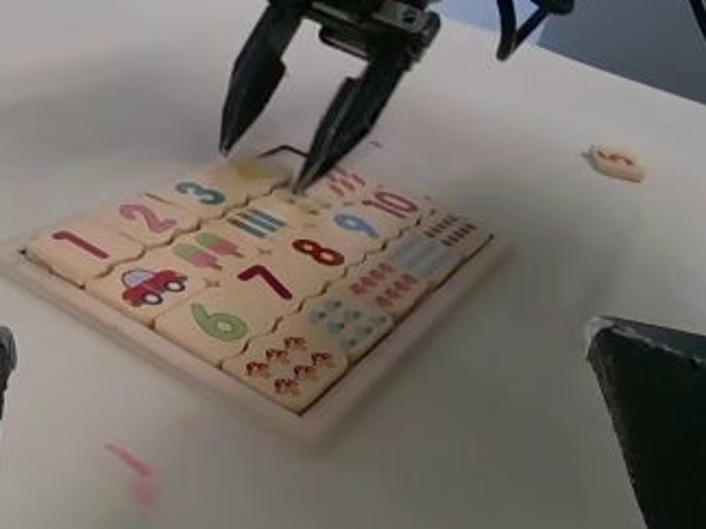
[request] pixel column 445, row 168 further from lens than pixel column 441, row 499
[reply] Yes.
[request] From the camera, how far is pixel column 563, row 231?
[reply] 17.4 inches.
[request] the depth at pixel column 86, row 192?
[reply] 13.3 inches.
